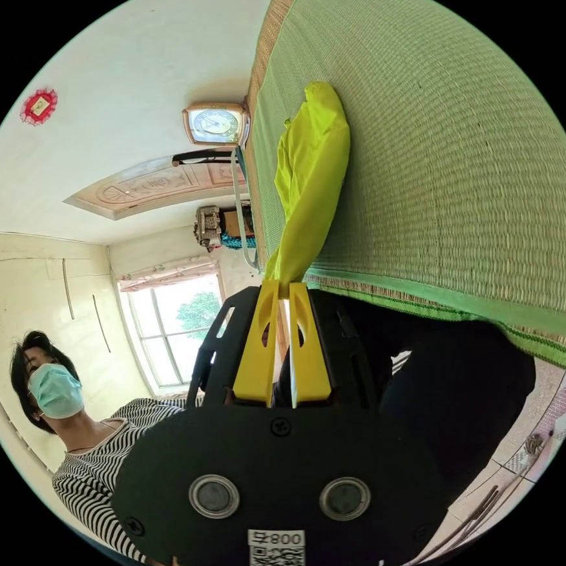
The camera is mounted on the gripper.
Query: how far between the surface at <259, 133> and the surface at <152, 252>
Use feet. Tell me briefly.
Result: About 12.0ft apart.
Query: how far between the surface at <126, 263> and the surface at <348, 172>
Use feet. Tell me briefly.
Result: About 15.1ft apart.
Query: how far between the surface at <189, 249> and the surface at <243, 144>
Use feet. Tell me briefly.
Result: About 9.4ft apart.
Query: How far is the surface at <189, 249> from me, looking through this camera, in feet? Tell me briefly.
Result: Looks like 11.2ft.
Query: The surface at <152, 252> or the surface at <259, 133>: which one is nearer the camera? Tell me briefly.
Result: That's the surface at <259, 133>.
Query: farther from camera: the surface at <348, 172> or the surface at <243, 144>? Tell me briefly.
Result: Probably the surface at <243, 144>.
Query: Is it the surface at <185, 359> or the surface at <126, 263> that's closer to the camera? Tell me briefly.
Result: The surface at <126, 263> is in front.
